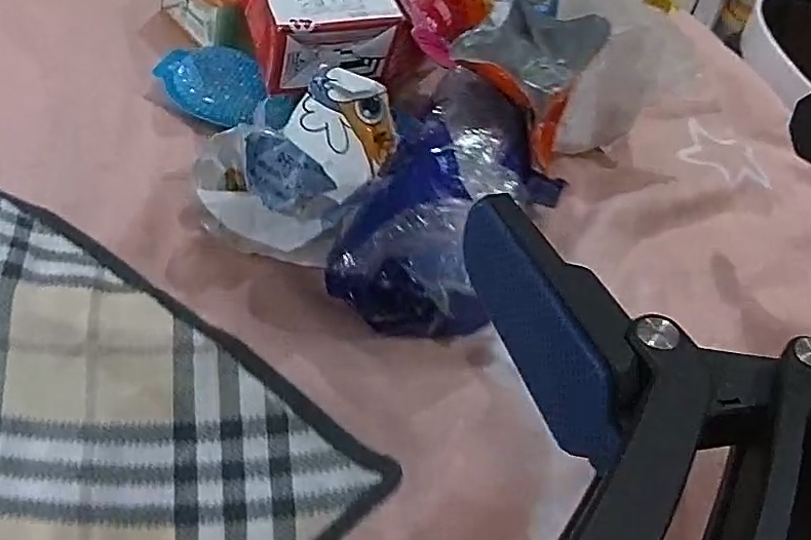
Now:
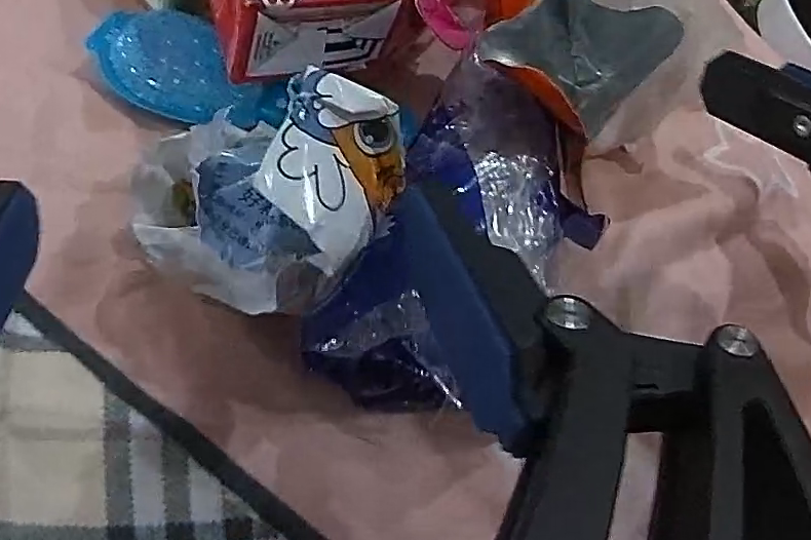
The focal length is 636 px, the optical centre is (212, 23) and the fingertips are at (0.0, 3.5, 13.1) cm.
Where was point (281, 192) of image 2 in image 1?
[303, 141]
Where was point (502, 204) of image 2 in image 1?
[476, 168]
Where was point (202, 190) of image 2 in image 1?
[247, 159]
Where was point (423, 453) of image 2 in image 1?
[424, 368]
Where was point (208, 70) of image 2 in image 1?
[251, 89]
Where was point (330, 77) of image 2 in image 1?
[337, 69]
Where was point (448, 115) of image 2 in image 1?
[434, 105]
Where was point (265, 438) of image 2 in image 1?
[297, 352]
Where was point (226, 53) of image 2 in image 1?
[264, 74]
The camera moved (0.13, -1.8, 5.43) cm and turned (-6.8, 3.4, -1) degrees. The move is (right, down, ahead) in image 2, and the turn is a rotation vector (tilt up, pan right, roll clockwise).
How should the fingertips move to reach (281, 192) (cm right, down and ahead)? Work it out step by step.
Same point in image 1: (303, 141)
Lens distortion: small
With the camera's turn undone = (303, 141) rotated by (6.8, -3.4, 1) degrees = (262, 65)
Parallax in y = 65 - 192 = -127 px
Pixels from centre = 65 - 23 = 42 px
Depth = (focal length * move down - pixels from centre * move ahead) / parallax = (636 * (-1.8) - 42 * 5.43) / (-127) = (-1144.8 - 228.06) / (-127) = -1372.86 / (-127) = 10.8 cm
Right of the camera = (x - centre x) * depth / focal length = (281 - 212) * 10.8 / 636 = 1.2 cm
Down from the camera = (y - centre y) * depth / focal length = (192 - 23) * 10.8 / 636 = 2.9 cm
From the fingertips = (right, down, depth) - fingertips = (1.2, 2.9, 10.8) - (0.0, 3.5, 13.1) = (1.2, -0.6, -2.3) cm
If I closed now, would that point be between the fingertips? maybe
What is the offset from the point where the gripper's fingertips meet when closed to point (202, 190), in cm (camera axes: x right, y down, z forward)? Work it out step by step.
Same point in image 1: (247, 159)
Lens distortion: small
With the camera's turn undone = (247, 159) rotated by (6.8, -3.4, 1) degrees = (207, 82)
Parallax in y = 82 - 190 = -108 px
Pixels from centre = 82 - 23 = 59 px
Depth = (focal length * move down - pixels from centre * move ahead) / parallax = (636 * (-1.8) - 59 * 5.43) / (-108) = (-1144.8 - 320.37) / (-108) = -1465.17 / (-108) = 13.6 cm
Right of the camera = (x - centre x) * depth / focal length = (202 - 212) * 13.6 / 636 = -0.2 cm
Down from the camera = (y - centre y) * depth / focal length = (190 - 23) * 13.6 / 636 = 3.6 cm
From the fingertips = (right, down, depth) - fingertips = (-0.2, 3.6, 13.6) - (0.0, 3.5, 13.1) = (-0.2, 0.1, 0.5) cm
If I closed now, would that point be between the fingertips? yes
